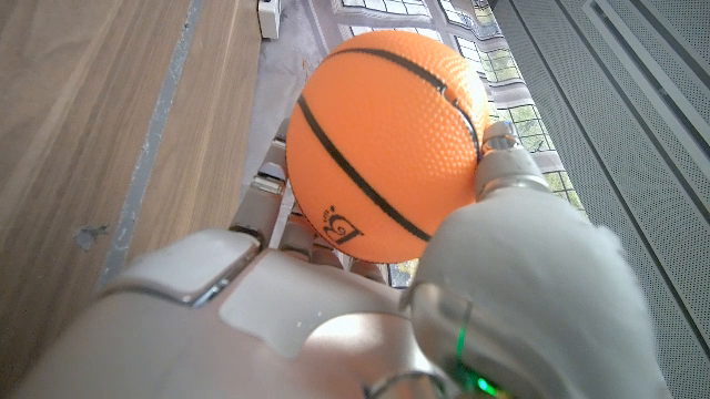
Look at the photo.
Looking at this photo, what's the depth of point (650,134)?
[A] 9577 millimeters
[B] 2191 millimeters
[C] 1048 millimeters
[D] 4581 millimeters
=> C
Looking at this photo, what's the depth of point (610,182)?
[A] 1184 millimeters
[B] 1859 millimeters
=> A
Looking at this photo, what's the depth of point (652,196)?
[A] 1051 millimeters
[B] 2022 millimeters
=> A
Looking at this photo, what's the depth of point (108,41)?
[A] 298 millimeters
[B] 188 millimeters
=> B
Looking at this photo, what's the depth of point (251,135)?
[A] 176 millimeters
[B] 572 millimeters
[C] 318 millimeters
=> B
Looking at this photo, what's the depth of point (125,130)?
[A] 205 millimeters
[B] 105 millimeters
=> A
